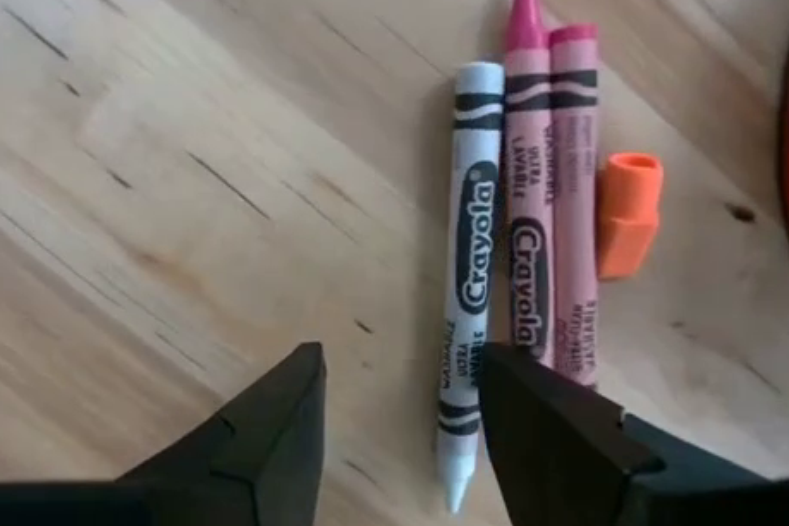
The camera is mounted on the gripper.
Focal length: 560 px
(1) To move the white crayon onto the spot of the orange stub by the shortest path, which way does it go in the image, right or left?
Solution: right
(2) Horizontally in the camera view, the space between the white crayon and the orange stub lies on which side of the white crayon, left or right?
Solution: right
